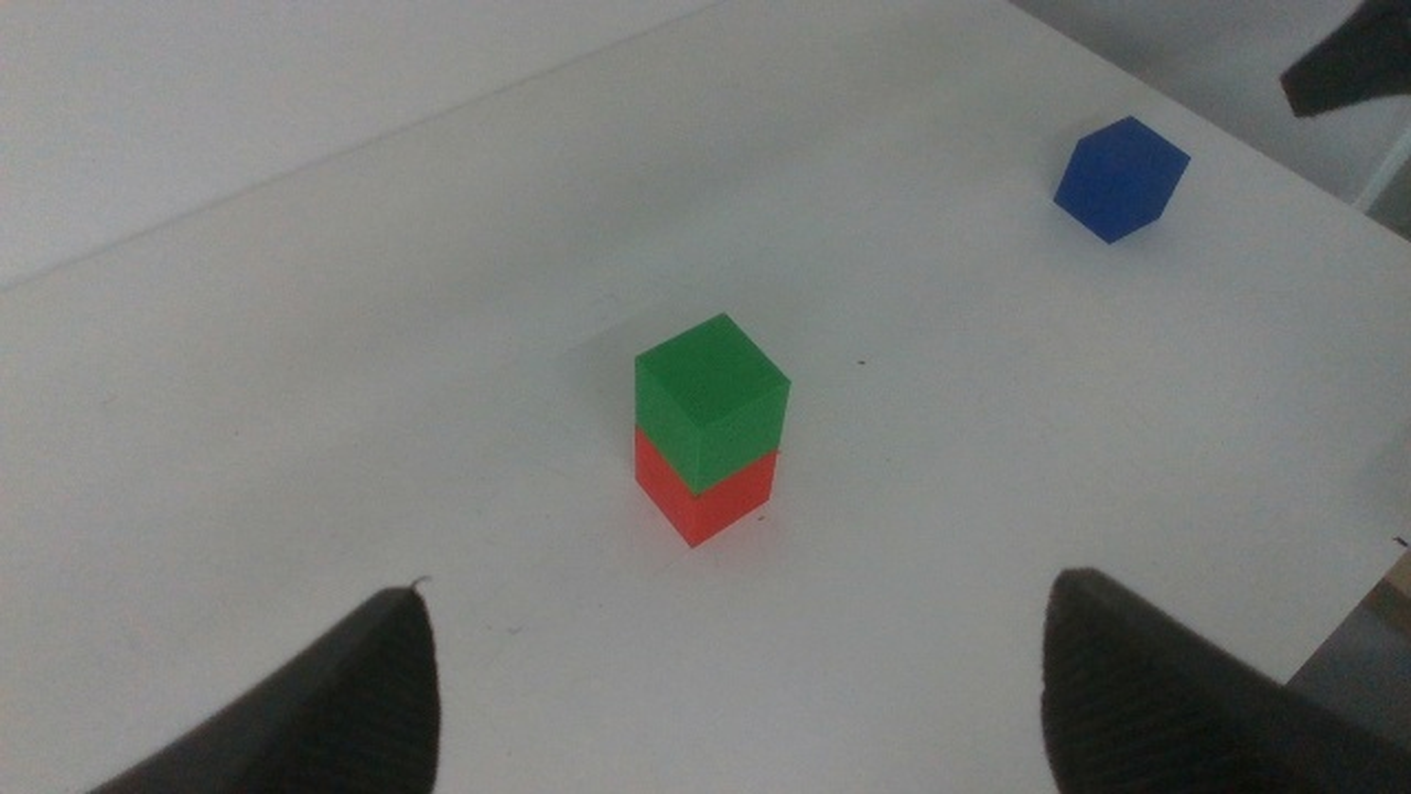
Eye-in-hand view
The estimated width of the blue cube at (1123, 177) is 70 mm.
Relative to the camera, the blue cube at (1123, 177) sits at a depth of 610 mm.
